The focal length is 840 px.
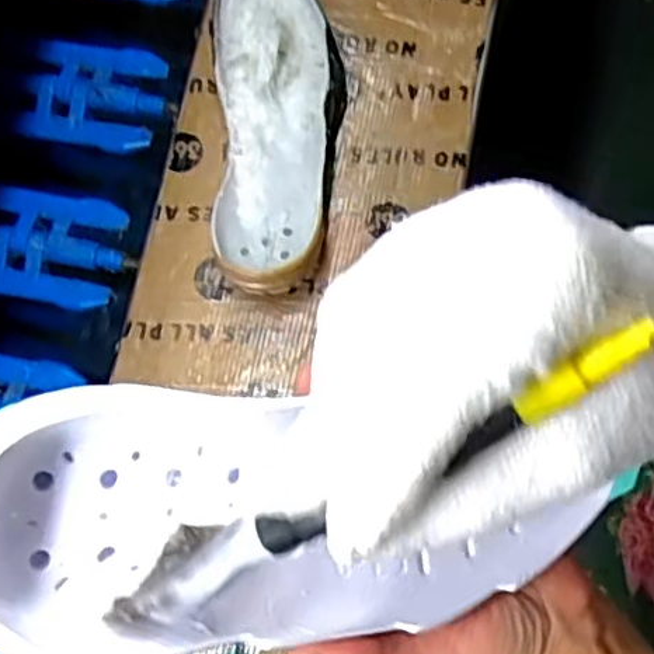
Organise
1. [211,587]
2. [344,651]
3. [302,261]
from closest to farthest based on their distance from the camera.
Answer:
[211,587] → [344,651] → [302,261]

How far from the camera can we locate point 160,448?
26.6 centimetres

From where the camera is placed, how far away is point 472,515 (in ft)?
0.721

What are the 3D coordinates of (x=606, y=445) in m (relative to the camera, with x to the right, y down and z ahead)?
(0.072, 0.030, 0.217)

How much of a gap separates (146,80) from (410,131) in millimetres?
249

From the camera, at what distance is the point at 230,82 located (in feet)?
2.152

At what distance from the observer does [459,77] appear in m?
0.680

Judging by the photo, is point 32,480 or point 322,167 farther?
point 322,167

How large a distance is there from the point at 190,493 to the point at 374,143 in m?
0.453

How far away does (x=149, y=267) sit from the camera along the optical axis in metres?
0.658

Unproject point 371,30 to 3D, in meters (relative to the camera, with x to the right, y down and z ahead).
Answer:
(0.037, -0.247, 0.694)

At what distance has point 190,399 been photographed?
10.80 inches

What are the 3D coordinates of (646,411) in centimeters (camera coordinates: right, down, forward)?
(8.2, 2.2, 21.8)

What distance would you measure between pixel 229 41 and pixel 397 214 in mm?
190

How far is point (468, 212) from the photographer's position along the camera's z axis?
0.232 meters

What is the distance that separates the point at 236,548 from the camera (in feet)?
0.824

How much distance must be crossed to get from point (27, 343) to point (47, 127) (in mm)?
273

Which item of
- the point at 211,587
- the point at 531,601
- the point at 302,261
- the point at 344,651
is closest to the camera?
the point at 211,587

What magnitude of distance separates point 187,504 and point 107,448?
0.031 m

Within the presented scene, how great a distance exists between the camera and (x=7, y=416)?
24.9cm

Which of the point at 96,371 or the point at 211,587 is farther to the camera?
the point at 96,371

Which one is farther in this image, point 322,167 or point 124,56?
point 124,56
